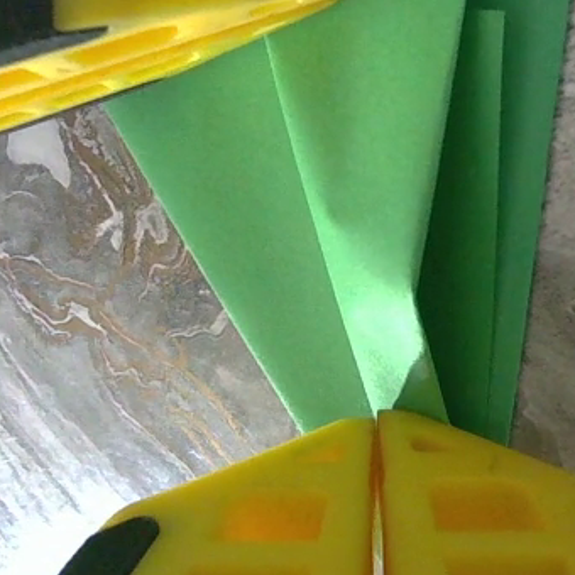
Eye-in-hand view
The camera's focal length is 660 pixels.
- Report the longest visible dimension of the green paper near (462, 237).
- 5.1 cm.
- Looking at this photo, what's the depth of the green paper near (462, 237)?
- 8.1 cm.
